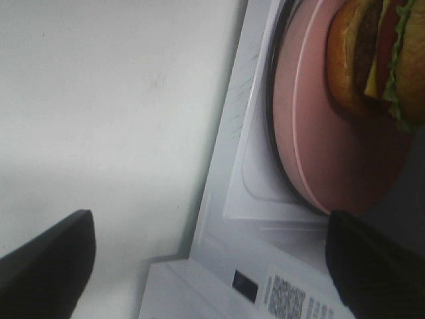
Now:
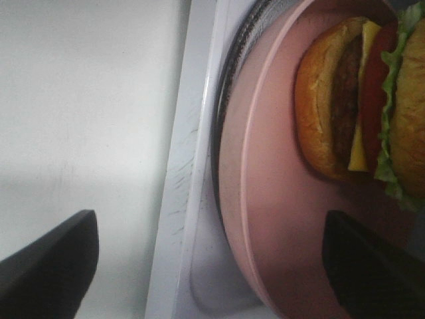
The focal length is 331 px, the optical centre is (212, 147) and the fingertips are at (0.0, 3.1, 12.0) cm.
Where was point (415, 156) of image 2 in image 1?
[412, 82]
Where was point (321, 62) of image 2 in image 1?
[351, 14]
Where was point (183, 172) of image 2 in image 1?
[243, 87]
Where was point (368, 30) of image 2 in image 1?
out of view
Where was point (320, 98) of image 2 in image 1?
[348, 41]
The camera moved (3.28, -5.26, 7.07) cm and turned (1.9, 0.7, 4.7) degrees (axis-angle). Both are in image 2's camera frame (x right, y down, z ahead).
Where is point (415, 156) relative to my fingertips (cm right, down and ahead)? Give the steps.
Match in image 1: (412, 82)
Lens distortion: small
Without the rotation = (412, 82) rotated by (-1.9, -0.7, -4.7) degrees = (400, 78)
Parallax in y = 78 - 156 = -78 px
Pixels from centre = 78 - 147 = -69 px
Depth = (focal length * move down - pixels from centre * move ahead) / parallax = (331 * (-5.26) - (-69) * 7.07) / (-78) = (-1741.06 - (-487.83)) / (-78) = -1253.23 / (-78) = 16.1 cm
Right of the camera = (x - centre x) * depth / focal length = (415 - 212) * 16.1 / 331 = 9.9 cm
Down from the camera = (y - centre y) * depth / focal length = (156 - 147) * 16.1 / 331 = 0.4 cm
From the fingertips = (right, down, depth) - fingertips = (9.9, 0.4, 16.1) - (0.0, 3.1, 12.0) = (9.9, -2.7, 4.1) cm
Between the fingers? no
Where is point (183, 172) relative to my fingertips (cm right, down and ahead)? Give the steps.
Match in image 1: (243, 87)
Lens distortion: small
Without the rotation = (243, 87) rotated by (-1.9, -0.7, -4.7) degrees = (234, 96)
Parallax in y = 96 - 172 = -76 px
Pixels from centre = 96 - 147 = -51 px
Depth = (focal length * move down - pixels from centre * move ahead) / parallax = (331 * (-5.26) - (-51) * 7.07) / (-76) = (-1741.06 - (-360.57)) / (-76) = -1380.49 / (-76) = 18.2 cm
Right of the camera = (x - centre x) * depth / focal length = (183 - 212) * 18.2 / 331 = -1.6 cm
Down from the camera = (y - centre y) * depth / focal length = (172 - 147) * 18.2 / 331 = 1.4 cm
From the fingertips = (right, down, depth) - fingertips = (-1.6, 1.4, 18.2) - (0.0, 3.1, 12.0) = (-1.6, -1.7, 6.2) cm
Between the fingers? no
